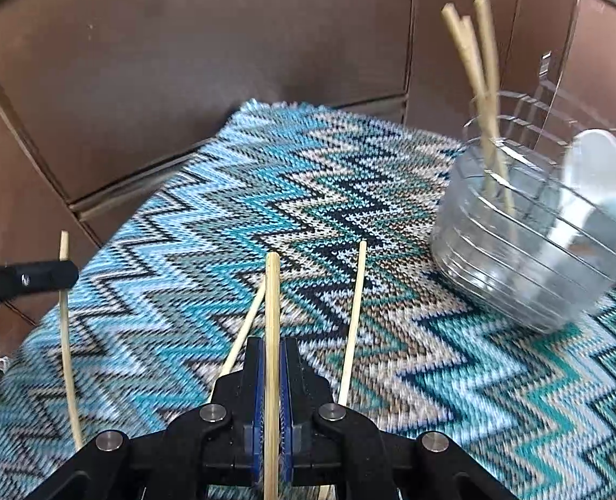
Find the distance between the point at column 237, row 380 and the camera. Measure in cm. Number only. 9.2
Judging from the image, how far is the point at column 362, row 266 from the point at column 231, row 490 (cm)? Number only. 18.6
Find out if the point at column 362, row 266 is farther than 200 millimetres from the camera yes
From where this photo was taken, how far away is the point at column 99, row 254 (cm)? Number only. 27.8
